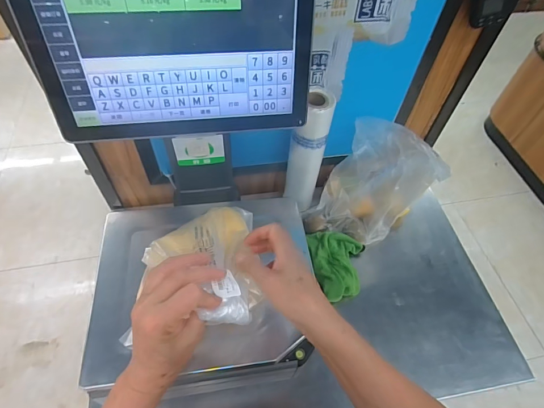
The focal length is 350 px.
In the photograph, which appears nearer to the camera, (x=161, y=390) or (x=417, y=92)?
(x=161, y=390)

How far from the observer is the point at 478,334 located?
67.9 cm

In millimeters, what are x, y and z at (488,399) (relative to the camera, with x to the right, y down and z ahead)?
(788, 713, 1259)

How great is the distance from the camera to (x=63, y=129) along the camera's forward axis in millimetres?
474

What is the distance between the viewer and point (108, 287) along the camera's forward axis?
1.802ft

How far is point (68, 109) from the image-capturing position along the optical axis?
46.4cm

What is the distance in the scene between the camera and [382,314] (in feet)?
2.23

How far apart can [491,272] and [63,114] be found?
1752 millimetres

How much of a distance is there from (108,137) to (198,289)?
323mm

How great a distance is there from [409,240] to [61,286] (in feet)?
4.83

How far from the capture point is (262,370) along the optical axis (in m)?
0.63

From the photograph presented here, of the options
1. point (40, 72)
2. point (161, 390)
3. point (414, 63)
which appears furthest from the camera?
point (414, 63)

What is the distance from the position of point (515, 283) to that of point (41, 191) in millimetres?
2307

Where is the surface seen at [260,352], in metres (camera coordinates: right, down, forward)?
(-0.020, 0.273, 0.636)

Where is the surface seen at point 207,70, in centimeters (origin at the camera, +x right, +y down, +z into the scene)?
(-8.6, -17.8, 46.2)

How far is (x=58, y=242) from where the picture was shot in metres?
1.63

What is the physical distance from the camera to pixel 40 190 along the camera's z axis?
180.4cm

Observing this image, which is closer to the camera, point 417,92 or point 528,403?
point 417,92

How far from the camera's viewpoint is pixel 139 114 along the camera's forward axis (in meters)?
0.48

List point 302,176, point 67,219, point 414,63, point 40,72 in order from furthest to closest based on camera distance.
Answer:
point 67,219 → point 302,176 → point 414,63 → point 40,72

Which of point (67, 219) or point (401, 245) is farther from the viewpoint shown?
point (67, 219)

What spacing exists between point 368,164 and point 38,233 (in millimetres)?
1615

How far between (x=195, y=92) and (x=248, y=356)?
1.534 feet
